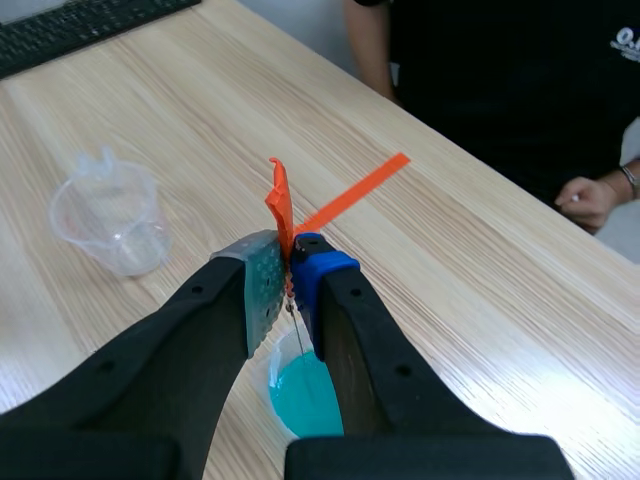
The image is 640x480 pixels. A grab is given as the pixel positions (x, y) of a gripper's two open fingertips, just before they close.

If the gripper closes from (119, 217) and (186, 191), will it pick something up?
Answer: Yes

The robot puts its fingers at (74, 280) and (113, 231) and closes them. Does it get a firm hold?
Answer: Yes

